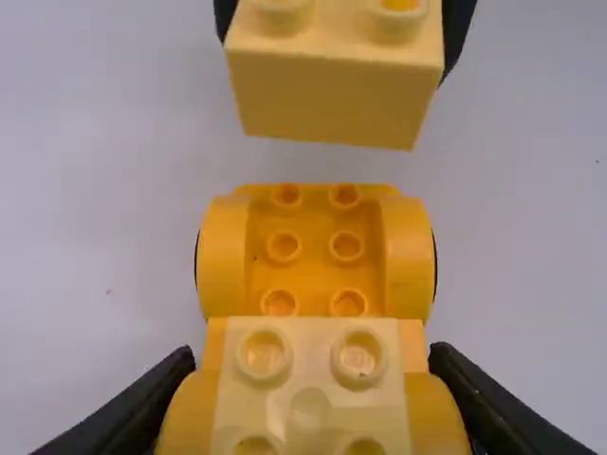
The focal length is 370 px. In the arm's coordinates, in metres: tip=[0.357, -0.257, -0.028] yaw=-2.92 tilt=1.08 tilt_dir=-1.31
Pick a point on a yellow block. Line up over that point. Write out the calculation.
Yellow block: pixel (346, 71)
Going straight down, the gripper lands at: (313, 365)
Gap right in the image ≈ 0.011 m
Gap up in the image ≈ 0.024 m
Image right, in the arm's axes = (cos(yaw), sin(yaw)) = (cos(-2.92), sin(-2.92)) = (-0.976, -0.220)
Image up, in the arm's axes = (-sin(yaw), cos(yaw)) = (0.220, -0.976)
Move = gap right × image right + gap up × image up = 0.011 × (-0.976, -0.220) + 0.024 × (0.220, -0.976) = (-0.005, -0.026) m
Target = tip + move = (0.357, -0.257) + (-0.005, -0.026) = (0.352, -0.283) m
Distance to move = √((-0.005)² + (-0.026)²) = 0.026 m
Already lined up (within 0.02 m)? 0.026 ≥ 0.02, so no
